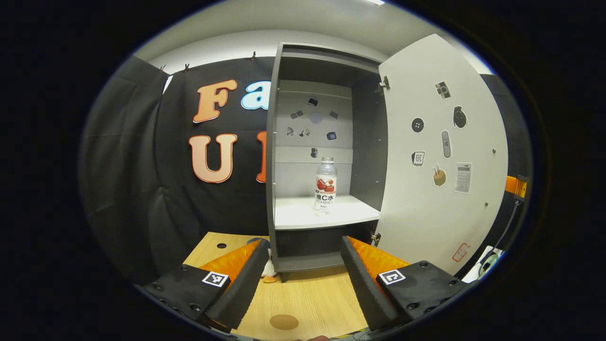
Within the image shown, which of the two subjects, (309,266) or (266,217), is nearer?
(309,266)

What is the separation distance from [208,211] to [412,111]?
1.139 meters

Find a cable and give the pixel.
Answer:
(509, 222)

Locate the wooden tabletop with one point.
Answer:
[312, 298]

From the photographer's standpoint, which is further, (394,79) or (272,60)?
(272,60)

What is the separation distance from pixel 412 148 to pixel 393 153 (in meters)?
0.086

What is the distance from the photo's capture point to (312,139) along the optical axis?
67.2 centimetres

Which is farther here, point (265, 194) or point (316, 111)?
point (265, 194)

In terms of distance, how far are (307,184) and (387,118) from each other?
462 millimetres

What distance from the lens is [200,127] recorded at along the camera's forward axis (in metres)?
0.745

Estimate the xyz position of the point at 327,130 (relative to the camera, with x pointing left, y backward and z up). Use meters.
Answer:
(-0.124, -0.680, 0.230)

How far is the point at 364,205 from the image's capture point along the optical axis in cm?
54.6

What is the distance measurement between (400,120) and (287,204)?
0.513m

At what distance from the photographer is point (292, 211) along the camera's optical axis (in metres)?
0.493

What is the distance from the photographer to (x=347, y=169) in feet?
2.311

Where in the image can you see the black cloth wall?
[142,189]

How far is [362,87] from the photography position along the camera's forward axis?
0.540m

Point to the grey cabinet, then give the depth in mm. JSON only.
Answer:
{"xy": [279, 142], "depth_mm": 650}

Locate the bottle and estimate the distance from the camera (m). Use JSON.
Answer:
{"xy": [326, 184], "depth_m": 0.441}

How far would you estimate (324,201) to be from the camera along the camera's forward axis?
17.76 inches

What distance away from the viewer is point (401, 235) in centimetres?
32.5

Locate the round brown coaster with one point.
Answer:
[283, 322]

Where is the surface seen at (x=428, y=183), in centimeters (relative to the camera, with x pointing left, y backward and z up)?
(-30.0, -26.3, -2.7)
